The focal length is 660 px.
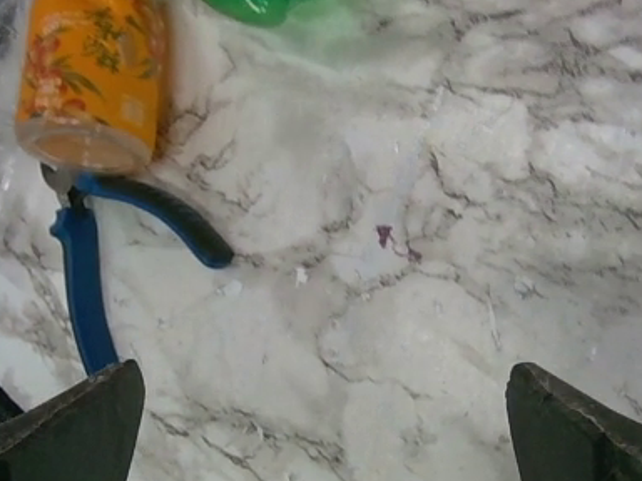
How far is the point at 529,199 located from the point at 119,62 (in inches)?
7.58

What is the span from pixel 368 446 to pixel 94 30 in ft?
0.72

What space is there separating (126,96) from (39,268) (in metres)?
0.17

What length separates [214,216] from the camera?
326 millimetres

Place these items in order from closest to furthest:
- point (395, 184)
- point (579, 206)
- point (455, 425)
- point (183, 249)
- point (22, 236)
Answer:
point (579, 206) < point (455, 425) < point (395, 184) < point (183, 249) < point (22, 236)

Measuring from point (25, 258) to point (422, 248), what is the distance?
28.7 centimetres

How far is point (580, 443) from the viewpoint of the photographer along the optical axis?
0.10 m

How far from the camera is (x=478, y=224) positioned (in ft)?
0.80

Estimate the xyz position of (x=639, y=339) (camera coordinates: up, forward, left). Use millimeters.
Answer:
(-32, 206, -103)

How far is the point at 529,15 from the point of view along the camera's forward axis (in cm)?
23.6

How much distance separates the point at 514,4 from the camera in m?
0.24

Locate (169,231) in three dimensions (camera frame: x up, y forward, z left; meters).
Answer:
(0.004, 0.346, 0.078)

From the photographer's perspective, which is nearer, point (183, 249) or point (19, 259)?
point (183, 249)

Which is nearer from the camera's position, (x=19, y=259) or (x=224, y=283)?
(x=224, y=283)

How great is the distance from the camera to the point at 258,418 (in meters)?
0.30

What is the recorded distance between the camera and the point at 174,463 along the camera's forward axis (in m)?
0.34

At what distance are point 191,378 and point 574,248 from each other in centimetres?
20.0

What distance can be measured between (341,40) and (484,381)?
154 mm

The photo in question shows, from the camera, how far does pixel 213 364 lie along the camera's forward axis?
1.056 feet

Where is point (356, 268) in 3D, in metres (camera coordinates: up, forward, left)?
(-0.012, 0.274, -0.015)

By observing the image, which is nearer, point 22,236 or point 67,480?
point 67,480

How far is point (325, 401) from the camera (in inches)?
11.02

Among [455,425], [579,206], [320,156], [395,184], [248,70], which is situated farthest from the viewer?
[248,70]
